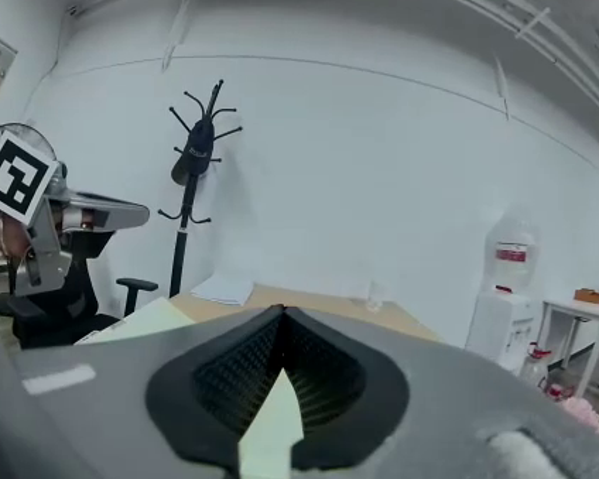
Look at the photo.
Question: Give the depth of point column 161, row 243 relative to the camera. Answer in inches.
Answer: 42.8 in

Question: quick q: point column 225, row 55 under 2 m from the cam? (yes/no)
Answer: yes

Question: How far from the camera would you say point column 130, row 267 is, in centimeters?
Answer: 109.3 cm

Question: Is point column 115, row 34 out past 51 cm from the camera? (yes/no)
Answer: yes

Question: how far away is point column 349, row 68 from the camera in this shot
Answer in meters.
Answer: 1.046 m

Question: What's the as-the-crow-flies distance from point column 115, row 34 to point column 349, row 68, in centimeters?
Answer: 210.9 cm

